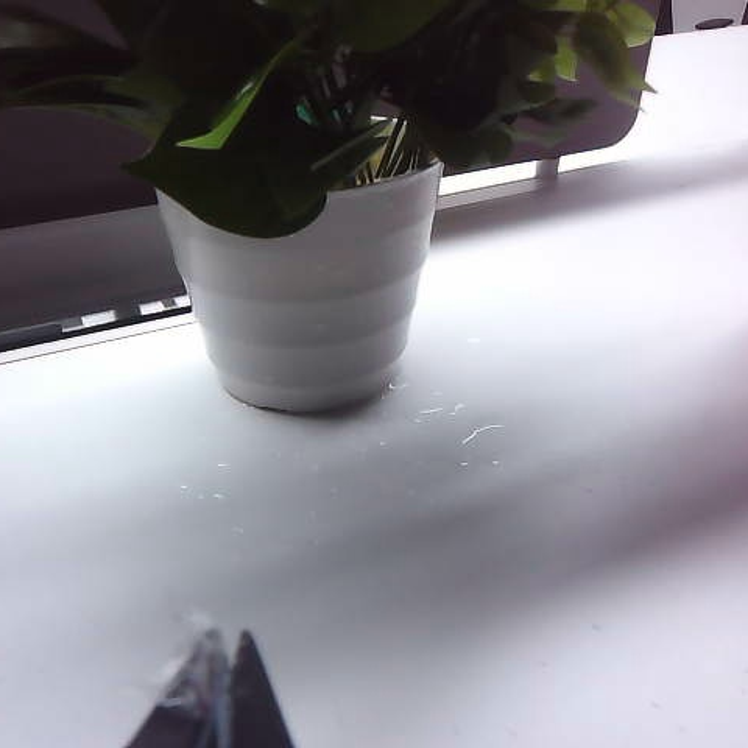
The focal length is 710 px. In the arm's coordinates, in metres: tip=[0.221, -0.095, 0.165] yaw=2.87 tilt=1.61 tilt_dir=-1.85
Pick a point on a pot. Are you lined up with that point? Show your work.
Pot: pixel (303, 312)
Going straight down, the gripper lands: below the picture
Gap right in the picture ~ 0.007 m
Gap up in the picture ~ 0.256 m
Picture right, in the arm's axes = (cos(yaw), sin(yaw)) = (cos(2.87), sin(2.87)) = (-0.963, 0.268)
Picture up, in the arm's axes = (-sin(yaw), cos(yaw)) = (-0.268, -0.963)
Move = gap right * picture right + gap up * picture up = 0.007 * (-0.963, 0.268) + 0.256 * (-0.268, -0.963) = (-0.075, -0.245) m
Goal = tip + move = (0.221, -0.095) + (-0.075, -0.245) = (0.146, -0.340) m
Length of the move = sqrt((-0.075)**2 + (-0.245)**2) = 0.256 m
Lined up (within 0.02 m)? 0.256 >= 0.02, so no
